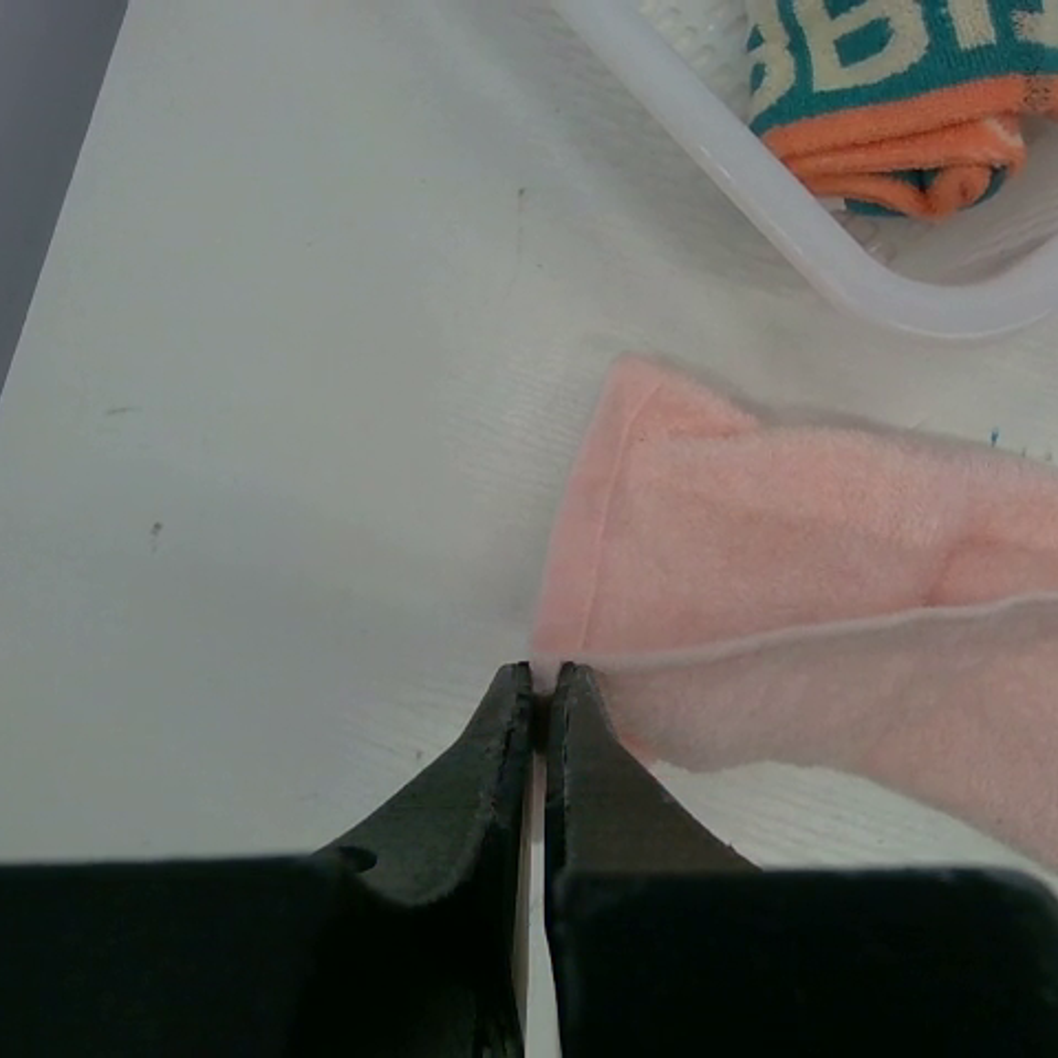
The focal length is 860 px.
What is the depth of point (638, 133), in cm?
30.4
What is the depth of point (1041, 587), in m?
0.248
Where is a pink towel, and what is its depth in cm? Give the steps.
Location: (951, 622)
Edges: (908, 793), (1029, 462)
Apparent size = √((1029 - 908)² + (793 - 462)²) = 352 px
True size ≈ 10.8 cm
Distance = focal length · true size / apparent size = 860 · 10.8 / 352 = 26.4 cm
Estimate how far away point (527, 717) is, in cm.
11.7
